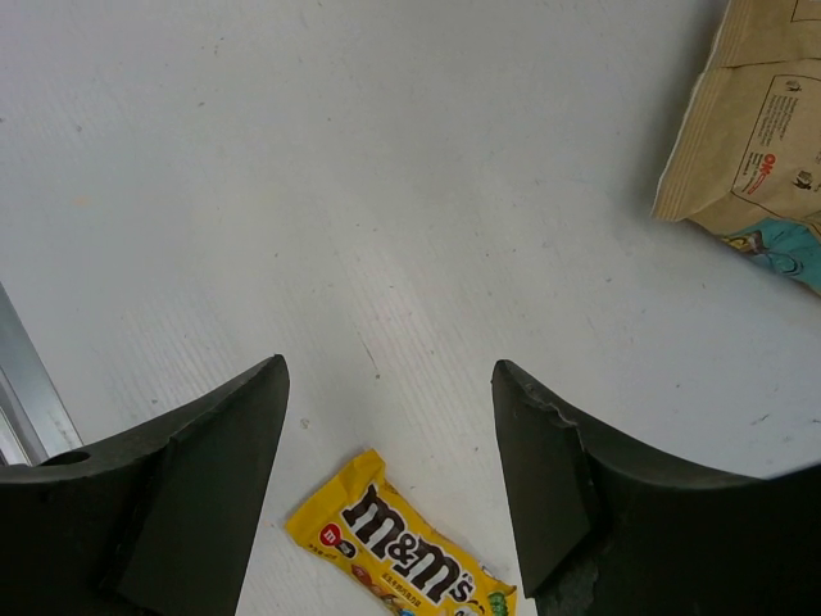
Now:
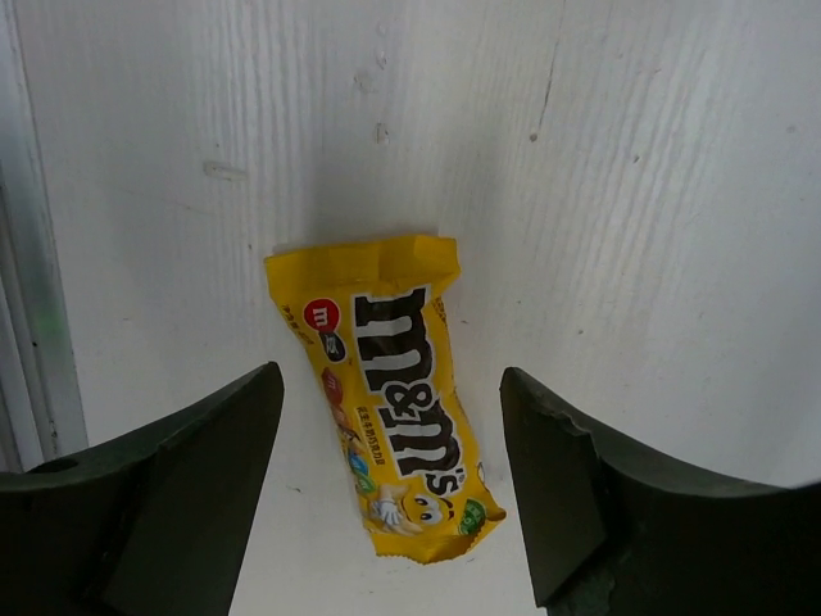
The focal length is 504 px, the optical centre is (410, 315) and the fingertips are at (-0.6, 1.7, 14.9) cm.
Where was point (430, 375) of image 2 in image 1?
[405, 527]
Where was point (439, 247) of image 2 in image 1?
[368, 457]
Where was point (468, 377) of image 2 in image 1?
[437, 517]
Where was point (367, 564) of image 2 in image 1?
out of view
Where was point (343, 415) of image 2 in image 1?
[377, 587]
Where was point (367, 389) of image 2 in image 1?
[379, 560]
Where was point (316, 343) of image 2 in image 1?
[337, 554]
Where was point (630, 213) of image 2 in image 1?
[450, 375]
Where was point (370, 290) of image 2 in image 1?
[347, 504]
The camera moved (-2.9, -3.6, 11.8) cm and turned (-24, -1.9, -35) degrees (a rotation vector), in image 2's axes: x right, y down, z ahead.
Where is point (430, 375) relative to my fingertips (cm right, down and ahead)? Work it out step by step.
Same point in image 1: (405, 527)
Lens distortion: small
With the camera's turn undone = (405, 527) rotated by (24, 1.9, 35) degrees = (369, 284)
Shift in y = 284 - 375 = -91 px
Pixels from centre = 284 - 315 = -31 px
Depth = (focal length * move down - pixels from centre * move ahead) / shift = (504 * (-3.6) - (-31) * 11.8) / (-91) = (-1814.4 - (-365.8)) / (-91) = -1448.6 / (-91) = 15.9 cm
Right of the camera = (x - centre x) * depth / focal length = (430 - 410) * 15.9 / 504 = 0.6 cm
Down from the camera = (y - centre y) * depth / focal length = (375 - 315) * 15.9 / 504 = 1.9 cm
Offset = (right, down, depth) - fingertips = (0.6, 1.9, 15.9) - (-0.6, 1.7, 14.9) = (1.2, 0.2, 1.0) cm
Would closing now pinch that exact spot? yes
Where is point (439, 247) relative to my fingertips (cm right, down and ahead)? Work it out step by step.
Same point in image 1: (368, 457)
Lens distortion: small
With the camera's turn undone = (368, 457) rotated by (24, 1.9, 35) degrees = (375, 211)
Shift in x = 375 - 439 = -64 px
Pixels from centre = 375 - 410 = -35 px
Depth = (focal length * move right - pixels from centre * move ahead) / shift = (504 * (-2.9) - (-35) * 11.8) / (-64) = (-1461.6 - (-413)) / (-64) = -1048.6 / (-64) = 16.4 cm
Right of the camera = (x - centre x) * depth / focal length = (439 - 410) * 16.4 / 504 = 0.9 cm
Down from the camera = (y - centre y) * depth / focal length = (247 - 315) * 16.4 / 504 = -2.2 cm
Offset = (right, down, depth) - fingertips = (0.9, -2.2, 16.4) - (-0.6, 1.7, 14.9) = (1.5, -3.9, 1.5) cm
Would closing now pinch that exact spot? no
